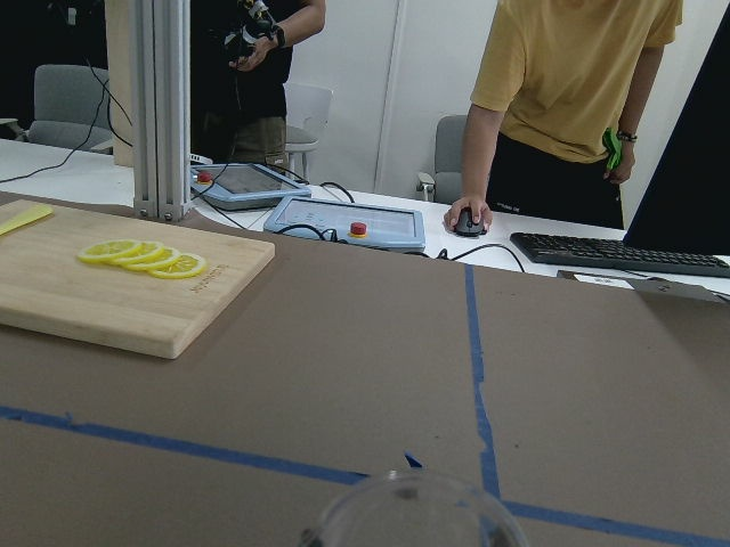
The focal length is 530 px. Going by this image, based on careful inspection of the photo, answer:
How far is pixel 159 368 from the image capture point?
395 millimetres

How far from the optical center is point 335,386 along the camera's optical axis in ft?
1.315

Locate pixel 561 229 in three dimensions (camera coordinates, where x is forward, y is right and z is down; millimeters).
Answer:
(1252, 464, -100)

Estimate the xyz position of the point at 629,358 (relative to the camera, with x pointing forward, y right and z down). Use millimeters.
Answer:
(498, 248, 82)

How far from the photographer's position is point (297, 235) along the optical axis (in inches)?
36.69

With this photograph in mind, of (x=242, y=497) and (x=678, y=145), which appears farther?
(x=678, y=145)

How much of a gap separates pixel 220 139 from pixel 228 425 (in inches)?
56.99

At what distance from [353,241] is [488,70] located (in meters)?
0.671

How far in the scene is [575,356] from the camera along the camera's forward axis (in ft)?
1.608

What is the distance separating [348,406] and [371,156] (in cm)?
226.5

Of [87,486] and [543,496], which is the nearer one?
[87,486]

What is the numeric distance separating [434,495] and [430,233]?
902 millimetres

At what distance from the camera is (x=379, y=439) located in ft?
1.157

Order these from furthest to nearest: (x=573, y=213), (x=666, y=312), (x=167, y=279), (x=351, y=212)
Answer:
(x=573, y=213) > (x=351, y=212) > (x=666, y=312) > (x=167, y=279)

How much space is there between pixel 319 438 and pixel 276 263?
0.957 feet

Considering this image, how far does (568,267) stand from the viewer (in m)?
1.019

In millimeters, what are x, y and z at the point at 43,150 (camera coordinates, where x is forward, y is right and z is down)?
(1379, -845, -317)

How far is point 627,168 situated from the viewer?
1.529 meters

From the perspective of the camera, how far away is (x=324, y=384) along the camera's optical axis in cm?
40.2

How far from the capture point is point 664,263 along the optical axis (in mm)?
1049

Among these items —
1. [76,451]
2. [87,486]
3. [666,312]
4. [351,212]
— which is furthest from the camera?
[351,212]

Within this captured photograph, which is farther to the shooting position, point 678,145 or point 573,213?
point 573,213

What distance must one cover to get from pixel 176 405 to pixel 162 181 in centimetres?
37.9
